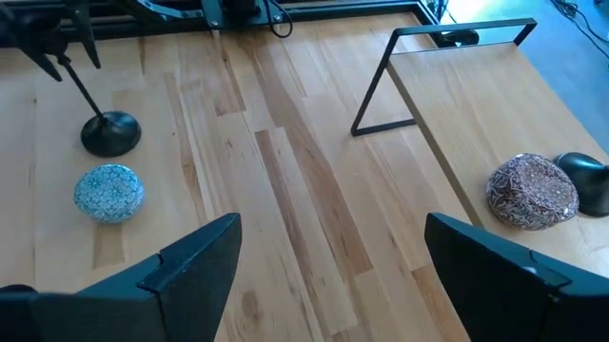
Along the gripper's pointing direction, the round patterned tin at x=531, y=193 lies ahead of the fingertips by 125mm.
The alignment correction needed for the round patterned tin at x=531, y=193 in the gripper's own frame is 164mm right and 45mm down.
